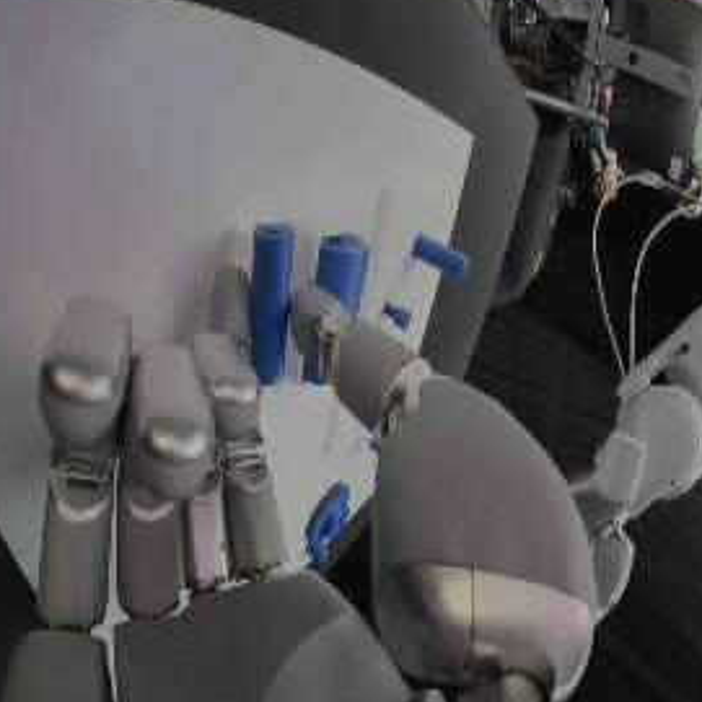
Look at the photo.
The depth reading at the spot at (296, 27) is 12.1 centimetres.
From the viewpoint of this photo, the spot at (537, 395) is 195.0 centimetres away.
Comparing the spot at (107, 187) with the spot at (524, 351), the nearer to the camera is the spot at (107, 187).
